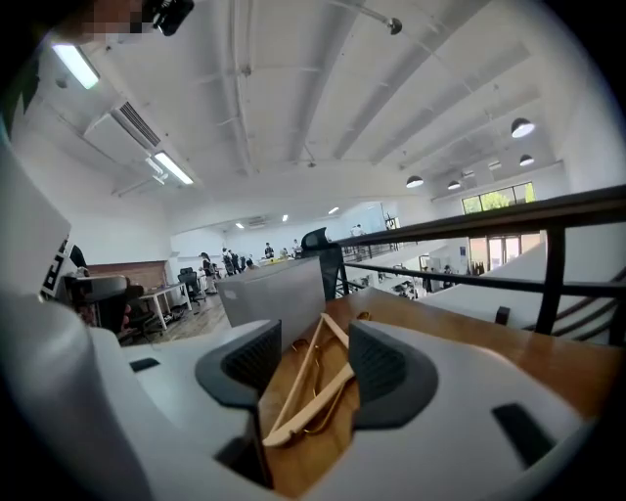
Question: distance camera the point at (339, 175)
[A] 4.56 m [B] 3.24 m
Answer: A

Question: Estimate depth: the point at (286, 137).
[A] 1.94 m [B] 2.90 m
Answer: B

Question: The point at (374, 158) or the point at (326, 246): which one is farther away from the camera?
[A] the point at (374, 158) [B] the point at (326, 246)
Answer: A

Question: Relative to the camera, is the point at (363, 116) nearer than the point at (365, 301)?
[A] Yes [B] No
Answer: B

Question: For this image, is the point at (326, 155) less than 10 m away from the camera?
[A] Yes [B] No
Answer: A

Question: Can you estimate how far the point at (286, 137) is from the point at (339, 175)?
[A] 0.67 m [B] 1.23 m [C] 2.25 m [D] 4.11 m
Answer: C

